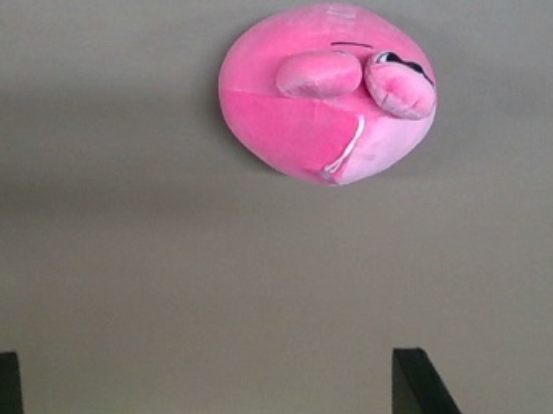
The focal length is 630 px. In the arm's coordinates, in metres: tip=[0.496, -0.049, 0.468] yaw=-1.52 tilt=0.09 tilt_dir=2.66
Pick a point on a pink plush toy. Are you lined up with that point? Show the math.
Pink plush toy: pixel (327, 88)
Where the gripper would land: (251, 119)
Error right in the picture ≈ 0.055 m
Error up in the picture ≈ 0.035 m
Picture right, in the arm's axes = (cos(yaw), sin(yaw)) = (cos(-1.52), sin(-1.52)) = (0.051, -0.999)
Picture up, in the arm's axes = (-sin(yaw), cos(yaw)) = (0.999, 0.051)
Move = error right * picture right + error up * picture up = 0.055 * (0.051, -0.999) + 0.035 * (0.999, 0.051) = (0.038, -0.053) m
Target = tip + move = (0.496, -0.049) + (0.038, -0.053) = (0.534, -0.102) m
Length of the move = sqrt(0.038^2 + (-0.053)^2) = 0.065 m
Lined up (within 0.02 m)? 0.065 >= 0.02, so no
